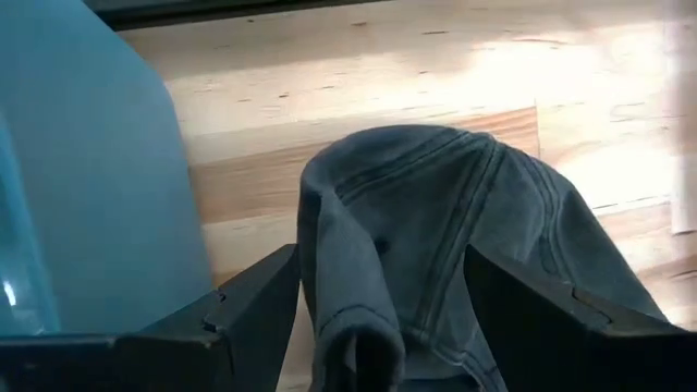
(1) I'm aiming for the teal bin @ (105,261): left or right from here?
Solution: Left
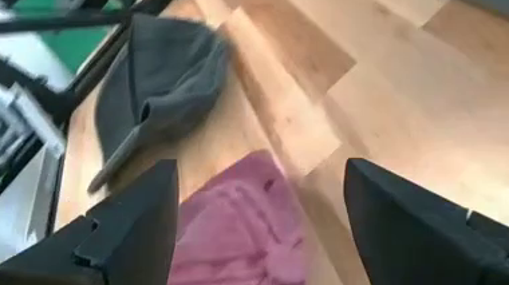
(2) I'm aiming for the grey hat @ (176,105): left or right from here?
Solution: Left
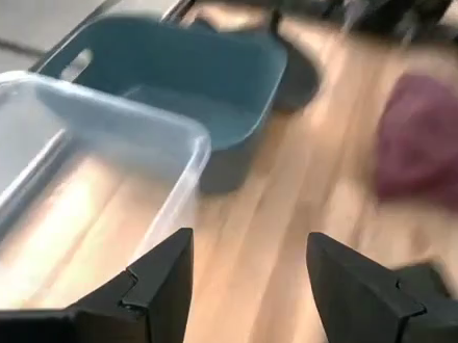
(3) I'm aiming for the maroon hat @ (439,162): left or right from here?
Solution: Right
